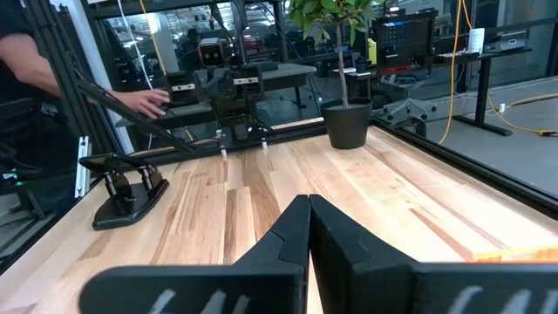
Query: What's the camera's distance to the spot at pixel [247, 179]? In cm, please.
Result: 57 cm
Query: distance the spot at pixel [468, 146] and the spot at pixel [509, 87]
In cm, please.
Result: 216 cm
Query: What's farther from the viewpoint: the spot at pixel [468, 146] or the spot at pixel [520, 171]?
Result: The spot at pixel [468, 146]
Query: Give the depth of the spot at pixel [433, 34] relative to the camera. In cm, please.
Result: 222 cm
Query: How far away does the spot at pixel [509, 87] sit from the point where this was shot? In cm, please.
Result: 387 cm
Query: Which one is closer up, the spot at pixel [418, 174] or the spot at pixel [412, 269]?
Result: The spot at pixel [412, 269]
